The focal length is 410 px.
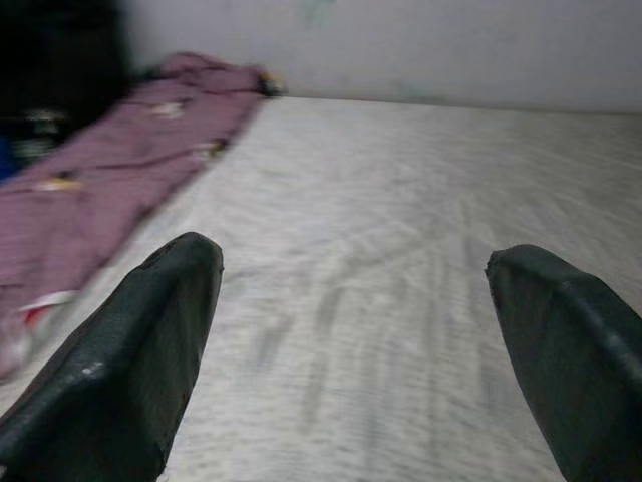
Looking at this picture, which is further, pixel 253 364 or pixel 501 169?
pixel 501 169

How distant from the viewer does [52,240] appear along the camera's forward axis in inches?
28.15

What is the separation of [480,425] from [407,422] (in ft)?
0.264

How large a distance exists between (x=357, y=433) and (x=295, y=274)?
27.7 centimetres

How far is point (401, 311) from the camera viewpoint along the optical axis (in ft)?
1.933

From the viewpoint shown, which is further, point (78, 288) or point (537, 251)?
point (78, 288)

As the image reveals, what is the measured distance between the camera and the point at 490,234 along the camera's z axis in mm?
746

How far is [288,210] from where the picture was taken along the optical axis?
82.2 cm

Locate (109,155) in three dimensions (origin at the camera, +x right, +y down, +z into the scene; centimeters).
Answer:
(-50.9, -19.5, 98.1)

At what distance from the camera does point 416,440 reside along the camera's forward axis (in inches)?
17.16

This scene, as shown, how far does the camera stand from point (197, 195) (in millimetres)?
877

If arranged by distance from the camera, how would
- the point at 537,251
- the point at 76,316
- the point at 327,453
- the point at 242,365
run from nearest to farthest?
the point at 537,251 → the point at 327,453 → the point at 242,365 → the point at 76,316

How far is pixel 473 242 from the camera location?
726 mm

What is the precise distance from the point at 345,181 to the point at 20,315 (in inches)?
24.87

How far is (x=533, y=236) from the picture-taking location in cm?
74.1

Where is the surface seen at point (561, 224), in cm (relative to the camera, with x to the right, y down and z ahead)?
(45.8, -2.2, 77.4)

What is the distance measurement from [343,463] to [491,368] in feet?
0.728

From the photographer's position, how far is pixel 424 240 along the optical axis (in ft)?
2.402

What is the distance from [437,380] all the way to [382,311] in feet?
0.413

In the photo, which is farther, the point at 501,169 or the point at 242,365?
the point at 501,169

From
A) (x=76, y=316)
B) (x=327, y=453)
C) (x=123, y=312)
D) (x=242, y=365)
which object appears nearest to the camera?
(x=123, y=312)

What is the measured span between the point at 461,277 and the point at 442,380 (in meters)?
0.202

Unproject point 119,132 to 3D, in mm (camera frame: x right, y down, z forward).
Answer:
(-541, -280, 1095)
